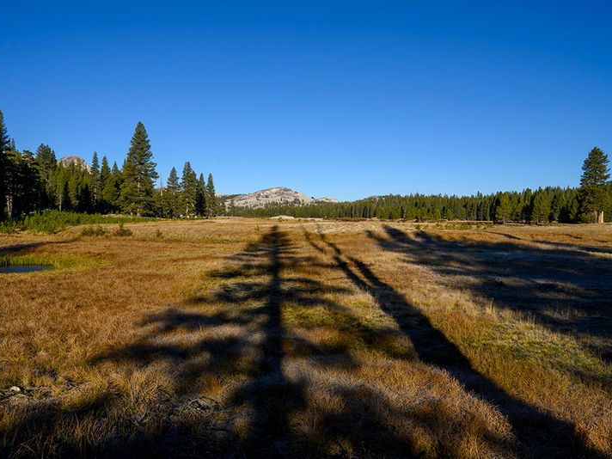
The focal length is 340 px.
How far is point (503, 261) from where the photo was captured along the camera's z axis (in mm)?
24358

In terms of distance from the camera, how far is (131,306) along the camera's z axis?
453 inches

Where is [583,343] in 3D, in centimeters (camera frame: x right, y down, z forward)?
(676, 279, 861)

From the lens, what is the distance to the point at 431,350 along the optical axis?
8.30m

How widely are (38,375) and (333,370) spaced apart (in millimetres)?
5428

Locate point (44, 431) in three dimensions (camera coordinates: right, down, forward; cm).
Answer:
(-324, 250, 415)

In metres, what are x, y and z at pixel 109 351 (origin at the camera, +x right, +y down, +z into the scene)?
(-4.34, 2.71, 7.45)

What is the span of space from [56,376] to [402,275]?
53.9ft

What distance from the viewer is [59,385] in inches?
229

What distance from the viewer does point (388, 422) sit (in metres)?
4.69

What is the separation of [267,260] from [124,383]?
20.4 meters

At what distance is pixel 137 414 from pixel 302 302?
8.65 metres

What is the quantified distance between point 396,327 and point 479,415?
526 centimetres

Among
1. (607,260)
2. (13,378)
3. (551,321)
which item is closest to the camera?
(13,378)

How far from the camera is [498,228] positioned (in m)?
60.1

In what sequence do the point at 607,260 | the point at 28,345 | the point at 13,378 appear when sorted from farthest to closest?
the point at 607,260
the point at 28,345
the point at 13,378

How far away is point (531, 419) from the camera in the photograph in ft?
16.2

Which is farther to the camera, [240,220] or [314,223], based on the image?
[240,220]

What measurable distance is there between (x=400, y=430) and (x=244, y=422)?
6.90ft

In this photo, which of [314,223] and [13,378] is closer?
[13,378]

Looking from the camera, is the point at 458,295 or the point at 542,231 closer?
the point at 458,295

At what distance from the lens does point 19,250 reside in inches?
1003

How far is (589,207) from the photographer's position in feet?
242
